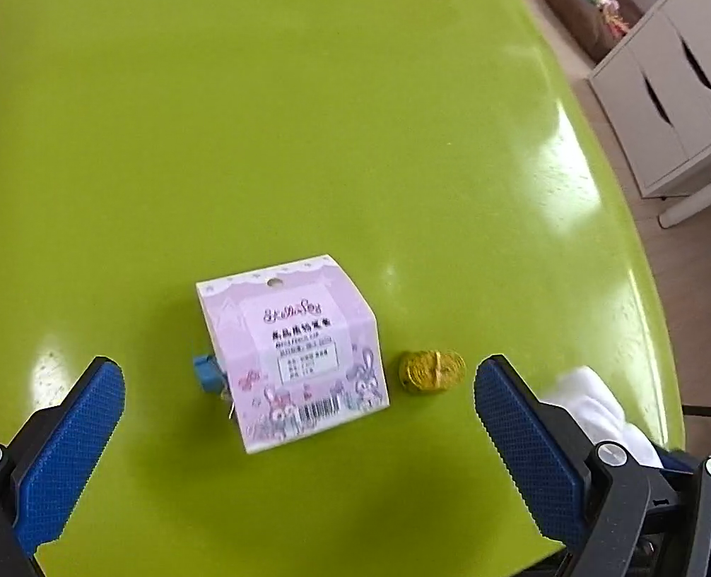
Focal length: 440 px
Operator: Which is at less depth: the spot at pixel x=462, y=226 or the spot at pixel x=599, y=132?
Robot: spot at pixel x=462, y=226
Operator: How far into the scene is the spot at pixel x=604, y=296, counting from the camera? Use centimetres. A rough figure will do.
Robot: 26
Operator: Range to the spot at pixel x=155, y=71? Use centimetres. A rough figure will do.
Robot: 21
Operator: Not the pixel distance, the real one: how far is the spot at pixel x=462, y=226 from the spot at pixel x=604, y=296? Use centimetres. A rough figure will do.
Robot: 12
Operator: Compare the depth of the spot at pixel x=225, y=411 and the spot at pixel x=297, y=179. Which is farther?
Robot: spot at pixel x=297, y=179
